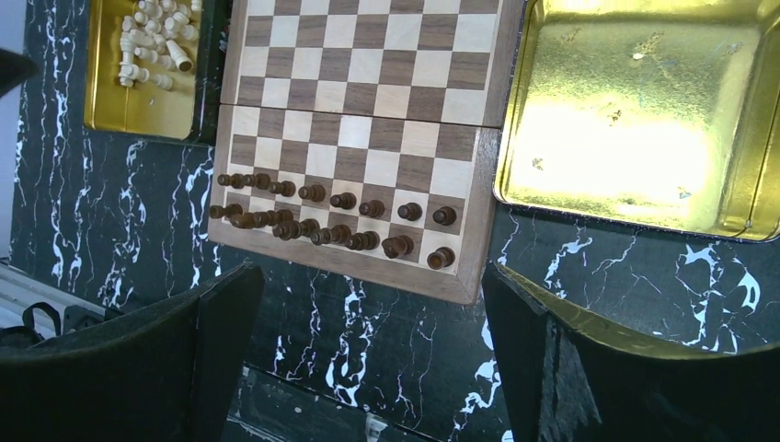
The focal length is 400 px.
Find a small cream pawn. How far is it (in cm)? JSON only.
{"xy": [179, 57], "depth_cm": 43.8}
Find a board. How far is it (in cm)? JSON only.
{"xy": [399, 161], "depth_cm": 34.1}
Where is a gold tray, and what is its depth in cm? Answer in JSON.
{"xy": [643, 122], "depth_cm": 29.3}
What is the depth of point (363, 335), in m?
0.388
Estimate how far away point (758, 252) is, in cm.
27.4
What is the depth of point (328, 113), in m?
0.366
